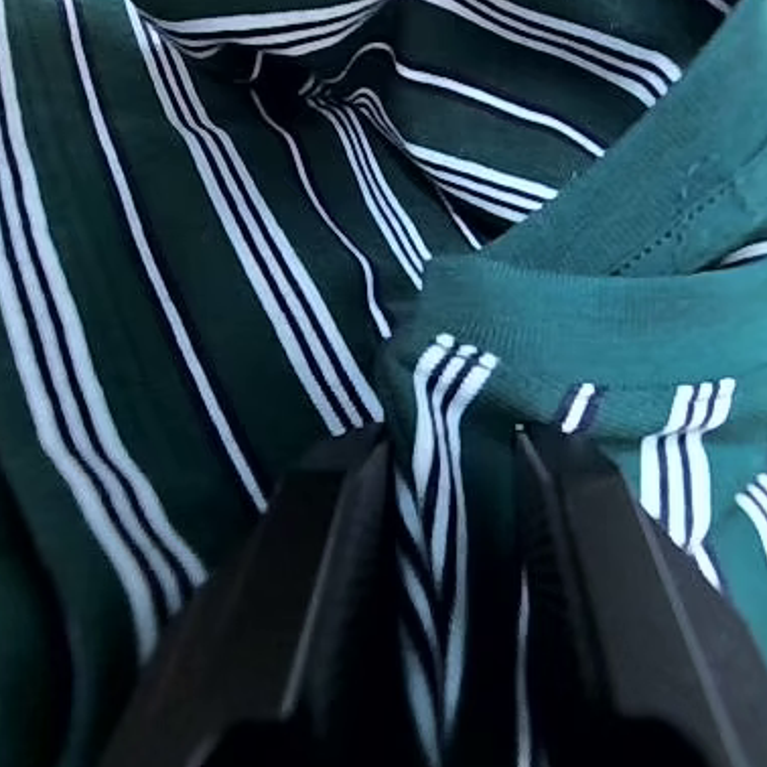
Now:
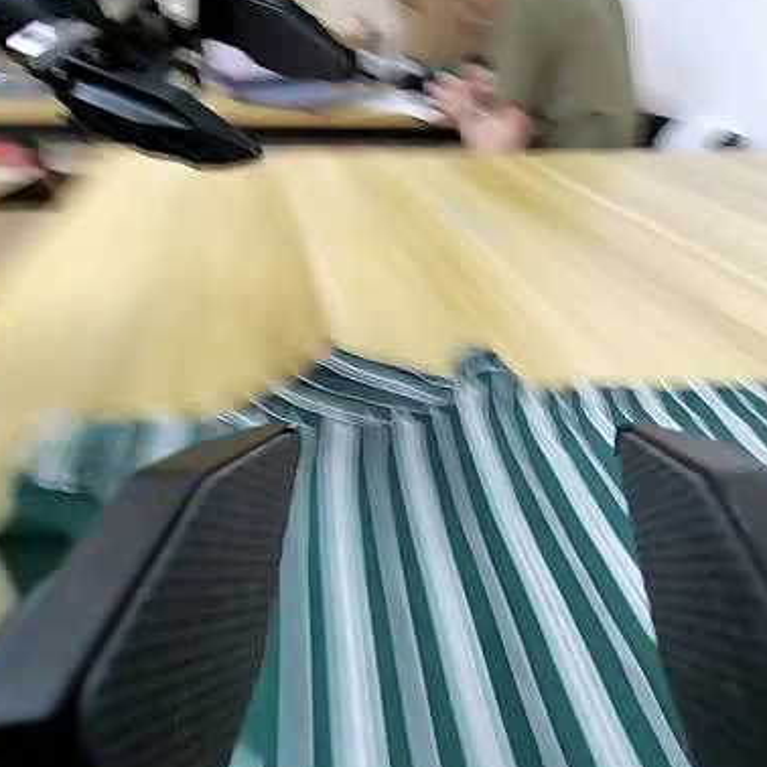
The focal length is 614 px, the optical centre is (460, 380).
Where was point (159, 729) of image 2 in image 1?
on the gripper
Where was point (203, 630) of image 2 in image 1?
on the gripper
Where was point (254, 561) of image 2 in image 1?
on the gripper
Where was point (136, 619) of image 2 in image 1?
on the gripper
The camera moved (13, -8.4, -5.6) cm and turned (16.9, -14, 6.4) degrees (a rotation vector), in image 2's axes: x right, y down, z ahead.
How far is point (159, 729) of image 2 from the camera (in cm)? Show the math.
Same point in image 1: it moves with the camera, so can't triangulate
Depth by eye ≈ 6.0 cm
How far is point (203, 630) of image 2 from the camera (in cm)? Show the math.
Same point in image 1: it moves with the camera, so can't triangulate
Depth by eye ≈ 6.8 cm
